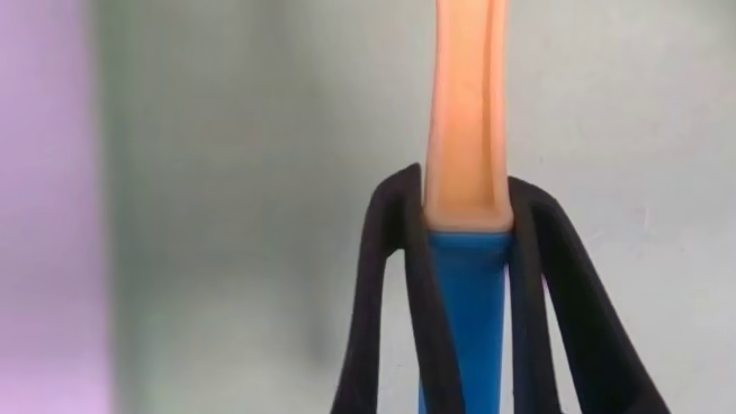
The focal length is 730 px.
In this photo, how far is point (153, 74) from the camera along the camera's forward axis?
0.646 feet

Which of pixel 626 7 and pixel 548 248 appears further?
pixel 626 7

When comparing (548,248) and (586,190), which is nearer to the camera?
(548,248)

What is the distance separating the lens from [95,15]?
19.7 centimetres

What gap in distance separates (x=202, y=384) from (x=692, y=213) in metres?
0.146

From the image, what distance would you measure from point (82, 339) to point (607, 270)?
147 mm

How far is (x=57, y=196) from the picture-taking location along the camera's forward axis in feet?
0.659

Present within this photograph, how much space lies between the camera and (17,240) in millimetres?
202

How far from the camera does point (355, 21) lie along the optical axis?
0.642ft

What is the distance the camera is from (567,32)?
19.6 centimetres

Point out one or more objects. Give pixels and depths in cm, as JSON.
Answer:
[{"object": "spoon", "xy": [470, 92], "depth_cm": 12.0}]

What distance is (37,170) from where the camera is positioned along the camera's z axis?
200 mm

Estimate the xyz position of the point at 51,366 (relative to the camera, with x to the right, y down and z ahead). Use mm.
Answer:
(-88, 44, 204)

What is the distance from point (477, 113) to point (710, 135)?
11.0 centimetres

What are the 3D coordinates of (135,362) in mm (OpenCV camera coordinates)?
(-64, 43, 204)

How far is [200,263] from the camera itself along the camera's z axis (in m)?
0.201
